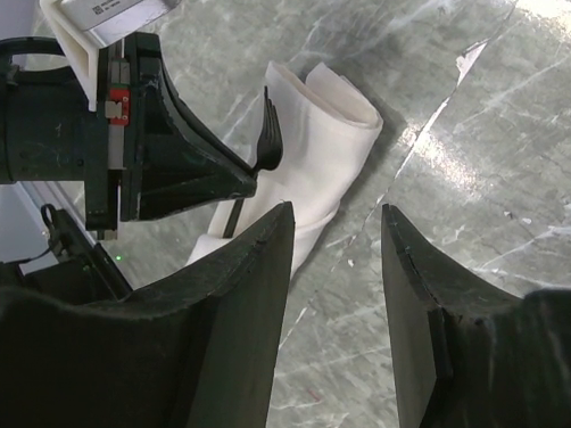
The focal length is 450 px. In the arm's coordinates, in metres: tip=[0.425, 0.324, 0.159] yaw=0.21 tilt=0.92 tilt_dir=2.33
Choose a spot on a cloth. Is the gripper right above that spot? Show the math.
Cloth: at (331, 125)
Going straight down, the gripper lands at: (477, 166)
Offset right in the picture ≈ -0.085 m
Offset up in the picture ≈ 0.022 m
Picture right, in the arm's axes = (cos(yaw), sin(yaw)) = (cos(0.21), sin(0.21)) = (0.978, 0.208)
Picture up, in the arm's axes = (-sin(yaw), cos(yaw)) = (-0.208, 0.978)
Move = offset right × picture right + offset up × picture up = -0.085 × (0.978, 0.208) + 0.022 × (-0.208, 0.978) = (-0.088, 0.004) m
New position = tip + move = (0.425, 0.324) + (-0.088, 0.004) = (0.337, 0.328) m
Distance to move = √((-0.088)² + 0.004²) = 0.088 m
Lined up (within 0.02 m)? 0.088 ≥ 0.02, so no
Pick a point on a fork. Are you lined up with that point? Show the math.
Fork: at (270, 146)
Going straight down, the gripper lands at: (477, 166)
Offset right in the picture ≈ -0.125 m
Offset up in the picture ≈ 0.008 m
Picture right, in the arm's axes = (cos(yaw), sin(yaw)) = (cos(0.21), sin(0.21)) = (0.978, 0.208)
Picture up, in the arm's axes = (-sin(yaw), cos(yaw)) = (-0.208, 0.978)
Move = offset right × picture right + offset up × picture up = -0.125 × (0.978, 0.208) + 0.008 × (-0.208, 0.978) = (-0.124, -0.018) m
New position = tip + move = (0.425, 0.324) + (-0.124, -0.018) = (0.301, 0.306) m
Distance to move = √((-0.124)² + (-0.018)²) = 0.125 m
Lined up (within 0.02 m)? 0.125 ≥ 0.02, so no
